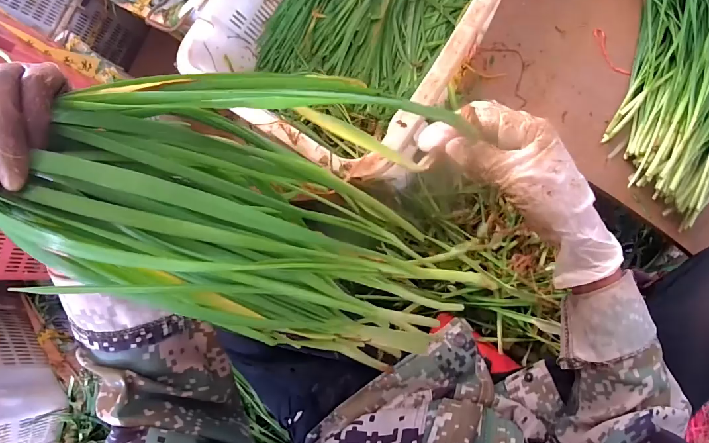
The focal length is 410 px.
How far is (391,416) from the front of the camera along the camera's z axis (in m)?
0.321

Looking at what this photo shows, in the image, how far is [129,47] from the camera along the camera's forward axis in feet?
4.016

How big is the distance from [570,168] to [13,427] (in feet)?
3.084

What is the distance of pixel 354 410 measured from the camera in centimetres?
40.8

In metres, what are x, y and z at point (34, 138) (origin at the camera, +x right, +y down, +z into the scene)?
(-0.140, -0.038, 0.137)

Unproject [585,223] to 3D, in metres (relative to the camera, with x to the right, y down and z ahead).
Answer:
(0.171, 0.001, 0.264)

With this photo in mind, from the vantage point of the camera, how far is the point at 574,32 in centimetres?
48.9

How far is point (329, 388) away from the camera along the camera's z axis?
0.422 meters

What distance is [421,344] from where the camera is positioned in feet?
1.026

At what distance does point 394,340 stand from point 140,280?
18.3 centimetres

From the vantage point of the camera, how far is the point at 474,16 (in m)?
0.470

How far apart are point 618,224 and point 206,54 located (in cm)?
80.1

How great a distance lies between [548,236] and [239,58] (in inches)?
26.93

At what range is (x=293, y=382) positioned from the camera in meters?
0.417

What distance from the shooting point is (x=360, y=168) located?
49.1cm

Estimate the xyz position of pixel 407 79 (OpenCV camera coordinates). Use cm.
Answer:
(9.8, -24.1, 66.8)

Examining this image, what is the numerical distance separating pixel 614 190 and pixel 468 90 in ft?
0.797
